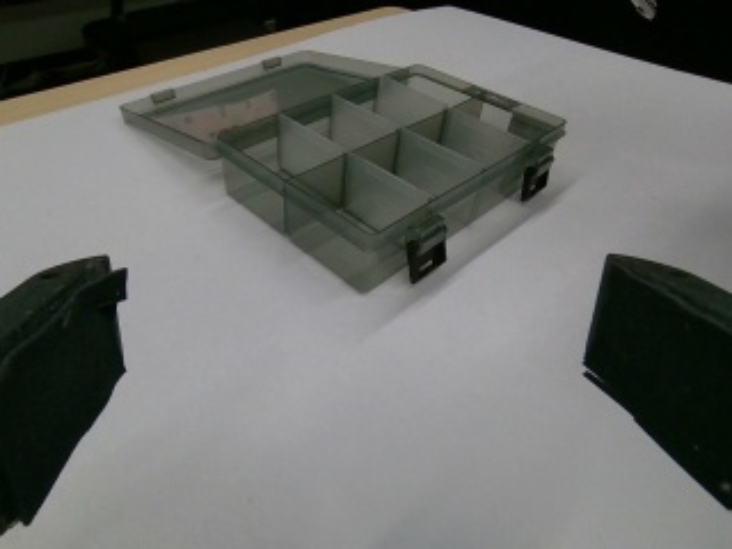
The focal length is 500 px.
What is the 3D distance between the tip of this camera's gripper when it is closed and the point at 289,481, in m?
0.112

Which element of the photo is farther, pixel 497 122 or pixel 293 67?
pixel 293 67

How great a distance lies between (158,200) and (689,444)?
30.3 centimetres

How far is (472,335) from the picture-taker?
0.828 feet

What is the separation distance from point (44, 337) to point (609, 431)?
0.732 feet

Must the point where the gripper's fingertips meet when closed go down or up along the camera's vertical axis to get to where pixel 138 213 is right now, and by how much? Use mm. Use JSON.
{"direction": "up", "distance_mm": 40}

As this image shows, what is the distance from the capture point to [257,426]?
0.663 ft

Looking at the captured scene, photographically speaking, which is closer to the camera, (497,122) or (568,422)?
(568,422)

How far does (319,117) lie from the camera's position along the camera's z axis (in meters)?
0.347

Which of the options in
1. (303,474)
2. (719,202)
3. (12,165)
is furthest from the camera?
(719,202)

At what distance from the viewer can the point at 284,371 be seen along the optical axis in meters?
0.224

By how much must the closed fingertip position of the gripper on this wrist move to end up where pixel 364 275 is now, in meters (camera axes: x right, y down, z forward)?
(-0.001, -0.001, 0.148)

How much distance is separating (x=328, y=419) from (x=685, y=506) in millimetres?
141

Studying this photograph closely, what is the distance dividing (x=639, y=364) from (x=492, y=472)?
0.131 metres

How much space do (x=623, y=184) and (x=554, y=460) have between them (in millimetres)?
246

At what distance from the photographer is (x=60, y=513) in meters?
0.168

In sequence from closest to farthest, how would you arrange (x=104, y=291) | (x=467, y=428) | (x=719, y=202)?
1. (x=104, y=291)
2. (x=467, y=428)
3. (x=719, y=202)

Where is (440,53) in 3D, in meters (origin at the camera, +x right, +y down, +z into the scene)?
(0.080, -0.241, 0.549)

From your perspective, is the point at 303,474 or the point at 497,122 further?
the point at 497,122

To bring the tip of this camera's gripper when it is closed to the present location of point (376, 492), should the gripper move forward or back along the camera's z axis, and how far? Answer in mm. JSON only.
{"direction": "forward", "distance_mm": 76}

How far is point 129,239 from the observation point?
0.278 metres

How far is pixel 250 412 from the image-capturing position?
20.6 centimetres

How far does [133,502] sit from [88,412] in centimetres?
12.6

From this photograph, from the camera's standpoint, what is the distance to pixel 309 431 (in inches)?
8.02

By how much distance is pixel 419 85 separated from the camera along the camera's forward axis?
0.403 m

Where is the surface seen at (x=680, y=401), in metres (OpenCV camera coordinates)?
(0.048, 0.019, 0.079)

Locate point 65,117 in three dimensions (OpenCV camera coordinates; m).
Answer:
(-0.240, -0.125, 0.375)
